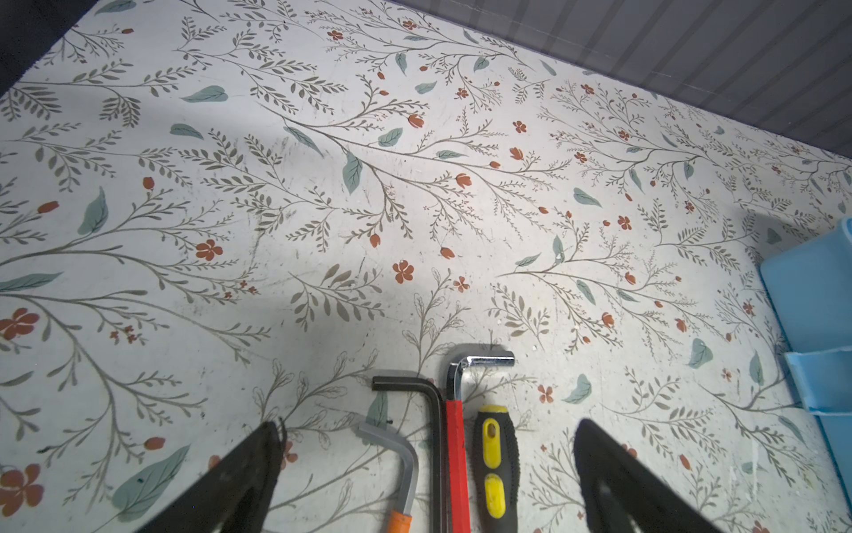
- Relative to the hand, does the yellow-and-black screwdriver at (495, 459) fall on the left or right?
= right
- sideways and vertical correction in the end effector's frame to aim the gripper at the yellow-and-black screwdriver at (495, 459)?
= Right 39 mm, down 77 mm.
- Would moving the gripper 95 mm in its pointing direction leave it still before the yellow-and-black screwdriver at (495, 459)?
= Nope.
